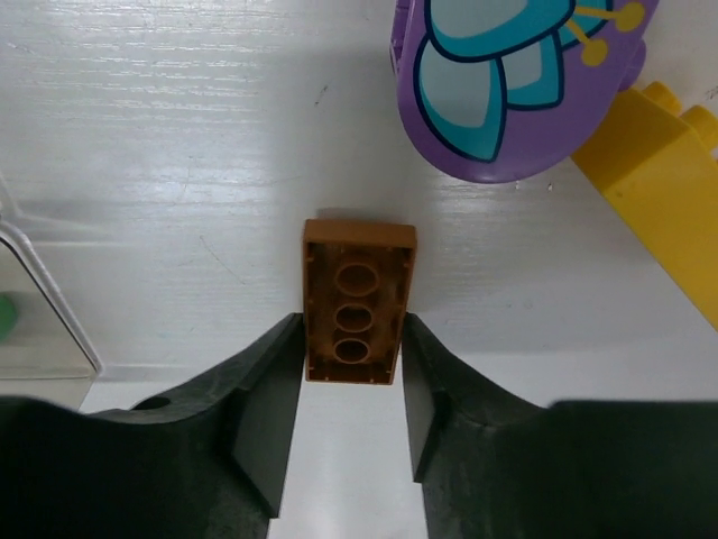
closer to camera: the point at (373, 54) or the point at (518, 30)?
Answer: point at (518, 30)
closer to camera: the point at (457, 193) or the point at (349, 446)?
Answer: point at (457, 193)
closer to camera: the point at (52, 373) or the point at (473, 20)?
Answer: point at (473, 20)
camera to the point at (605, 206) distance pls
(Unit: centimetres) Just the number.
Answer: 12.8
